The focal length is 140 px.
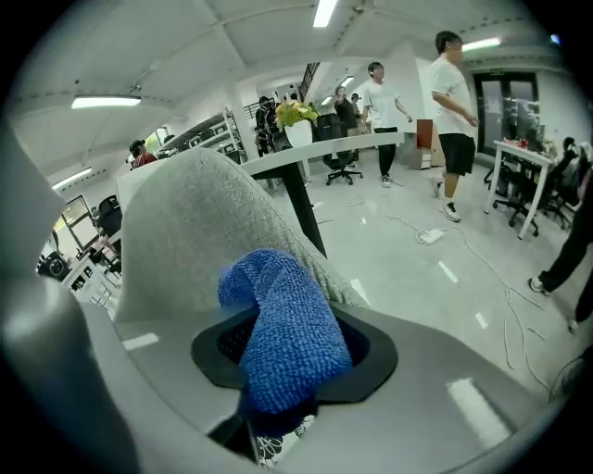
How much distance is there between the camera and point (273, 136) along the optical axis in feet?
6.006

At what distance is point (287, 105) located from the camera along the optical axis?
0.304 m

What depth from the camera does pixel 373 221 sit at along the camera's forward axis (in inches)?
49.00

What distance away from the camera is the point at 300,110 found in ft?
1.001

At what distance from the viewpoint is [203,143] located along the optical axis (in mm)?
2205

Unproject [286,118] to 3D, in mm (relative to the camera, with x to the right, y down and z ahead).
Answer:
(-27, -306, 316)

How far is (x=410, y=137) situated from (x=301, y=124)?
317.2 cm

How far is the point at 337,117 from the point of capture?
5.089 feet

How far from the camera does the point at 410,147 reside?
6.705 feet

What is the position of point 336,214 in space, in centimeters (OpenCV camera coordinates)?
(44.0, -19.5, 149.4)

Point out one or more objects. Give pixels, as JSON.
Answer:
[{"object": "blue cloth", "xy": [283, 333]}]

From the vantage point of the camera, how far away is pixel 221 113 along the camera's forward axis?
78.12 inches
